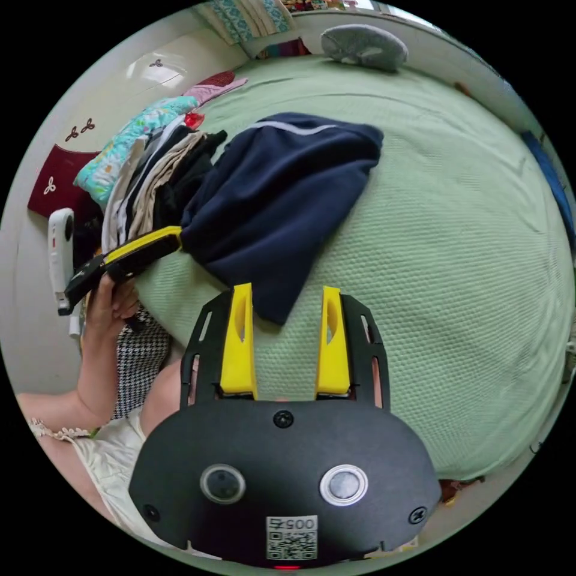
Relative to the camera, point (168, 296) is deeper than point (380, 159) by 12.2cm.
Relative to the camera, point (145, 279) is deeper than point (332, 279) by 16.6cm.
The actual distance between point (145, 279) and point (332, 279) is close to 51.2cm.
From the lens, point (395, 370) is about 17.5cm away.
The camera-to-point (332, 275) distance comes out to 21.7cm.
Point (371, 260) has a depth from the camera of 20.5cm.
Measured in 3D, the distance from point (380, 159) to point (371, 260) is 20.2cm.
